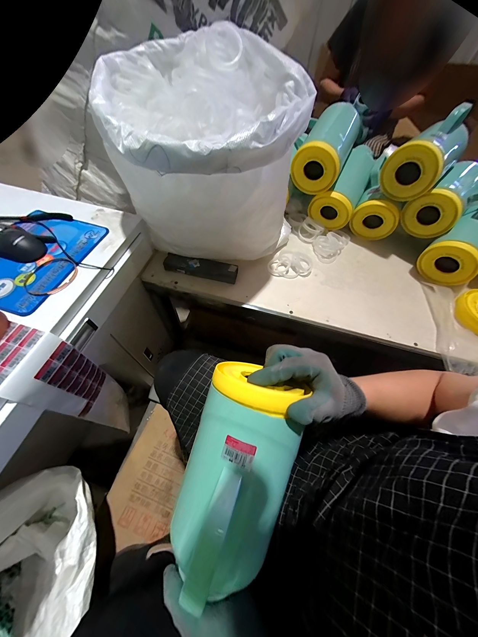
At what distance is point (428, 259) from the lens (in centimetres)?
67.6

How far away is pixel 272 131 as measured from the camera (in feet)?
1.079

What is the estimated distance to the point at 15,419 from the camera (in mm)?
342

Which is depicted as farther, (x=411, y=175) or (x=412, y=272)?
(x=412, y=272)

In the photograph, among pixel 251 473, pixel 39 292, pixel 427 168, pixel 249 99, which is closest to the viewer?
pixel 251 473

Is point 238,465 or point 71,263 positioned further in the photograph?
point 71,263

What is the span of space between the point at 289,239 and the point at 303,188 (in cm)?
15.7

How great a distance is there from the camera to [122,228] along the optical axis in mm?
515

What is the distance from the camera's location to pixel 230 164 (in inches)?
13.30

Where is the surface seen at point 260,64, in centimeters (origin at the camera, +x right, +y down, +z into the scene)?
(3.8, -45.4, 39.0)

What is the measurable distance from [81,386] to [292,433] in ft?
1.449

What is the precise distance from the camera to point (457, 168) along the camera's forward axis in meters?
0.807

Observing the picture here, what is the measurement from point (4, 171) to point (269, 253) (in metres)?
2.602

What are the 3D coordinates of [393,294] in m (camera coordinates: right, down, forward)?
(0.458, -0.071, 0.648)

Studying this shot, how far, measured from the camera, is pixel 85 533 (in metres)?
0.487

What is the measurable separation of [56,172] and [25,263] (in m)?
0.504

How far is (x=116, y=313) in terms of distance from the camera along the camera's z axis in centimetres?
55.4

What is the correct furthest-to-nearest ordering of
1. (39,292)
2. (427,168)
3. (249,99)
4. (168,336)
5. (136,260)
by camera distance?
(168,336), (427,168), (136,260), (39,292), (249,99)

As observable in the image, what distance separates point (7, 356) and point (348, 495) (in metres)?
0.531

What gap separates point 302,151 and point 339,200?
6.98 inches

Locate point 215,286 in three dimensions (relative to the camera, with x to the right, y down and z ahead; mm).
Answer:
(-65, -86, 591)

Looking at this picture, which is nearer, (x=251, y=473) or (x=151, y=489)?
(x=251, y=473)

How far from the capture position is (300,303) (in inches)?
23.30
